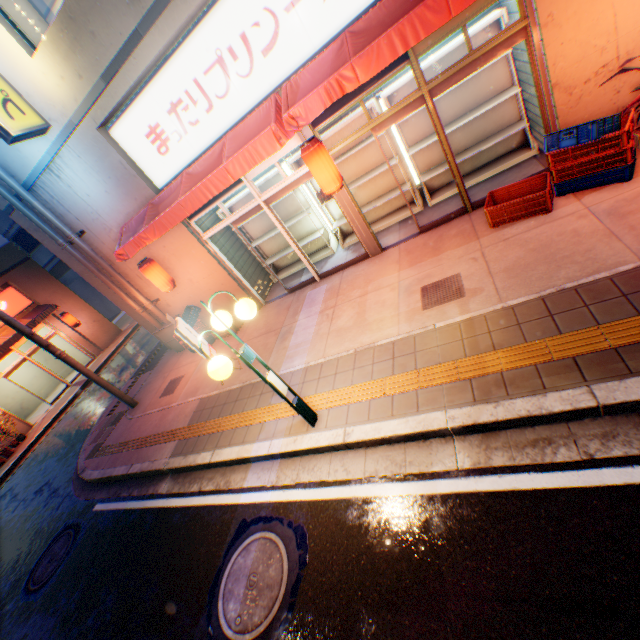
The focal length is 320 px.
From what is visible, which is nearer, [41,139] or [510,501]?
[510,501]

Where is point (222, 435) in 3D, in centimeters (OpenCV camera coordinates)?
(-181, 215, 595)

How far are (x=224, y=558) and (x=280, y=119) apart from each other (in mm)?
6706

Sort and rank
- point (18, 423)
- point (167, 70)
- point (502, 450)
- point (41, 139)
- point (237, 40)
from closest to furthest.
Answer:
point (502, 450) < point (237, 40) < point (167, 70) < point (41, 139) < point (18, 423)

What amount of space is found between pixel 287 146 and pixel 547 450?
6.44 meters

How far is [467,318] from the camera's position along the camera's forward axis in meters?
4.59

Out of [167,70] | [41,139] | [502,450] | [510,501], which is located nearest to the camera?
[510,501]

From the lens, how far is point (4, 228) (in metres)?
22.7

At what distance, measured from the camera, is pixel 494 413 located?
11.2 ft

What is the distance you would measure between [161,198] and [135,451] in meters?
5.85

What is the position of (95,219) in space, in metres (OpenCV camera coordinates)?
(-5.78, -2.59, 8.23)

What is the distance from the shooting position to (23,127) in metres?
6.33

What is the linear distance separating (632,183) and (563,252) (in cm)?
155

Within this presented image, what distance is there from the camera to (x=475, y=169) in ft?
24.9

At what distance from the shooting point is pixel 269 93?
19.4 ft

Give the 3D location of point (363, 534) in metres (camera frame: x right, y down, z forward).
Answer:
(0.48, 2.36, 3.52)

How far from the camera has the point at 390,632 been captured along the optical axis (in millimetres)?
2812

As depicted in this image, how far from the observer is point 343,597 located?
3.20 m

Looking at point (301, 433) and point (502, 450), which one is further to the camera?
point (301, 433)

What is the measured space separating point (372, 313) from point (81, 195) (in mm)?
7644

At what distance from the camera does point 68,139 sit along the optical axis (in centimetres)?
696

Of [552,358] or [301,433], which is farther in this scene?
[301,433]

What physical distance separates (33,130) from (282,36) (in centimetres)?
537
